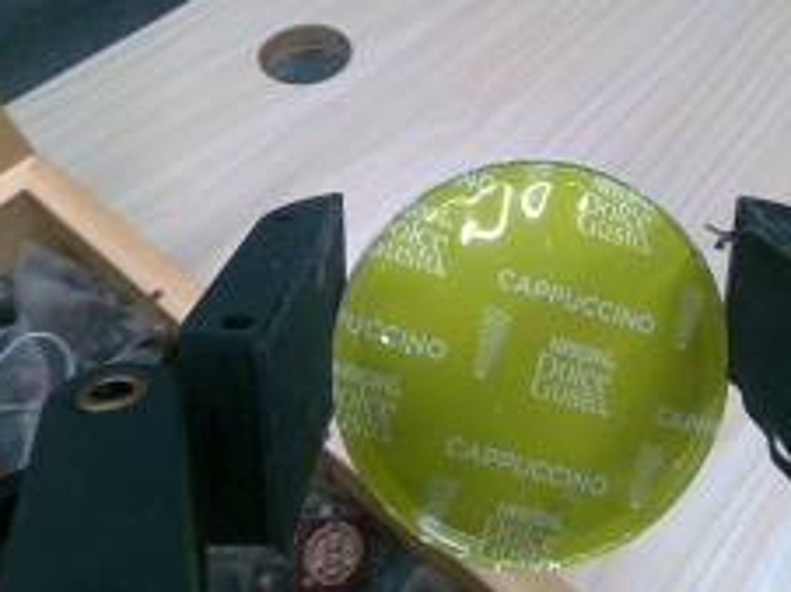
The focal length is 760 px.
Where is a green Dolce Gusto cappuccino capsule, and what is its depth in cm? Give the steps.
Pixel: (530, 345)
Endpoints: (530, 162), (530, 569)
Size in the image = 569 - 162 = 407 px
Real size ≈ 4.6 cm
Depth = focal length × real size / size in the image = 760 × 4.6 / 407 = 8.6 cm
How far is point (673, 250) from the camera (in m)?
0.09
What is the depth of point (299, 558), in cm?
19.9
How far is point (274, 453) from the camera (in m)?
0.07
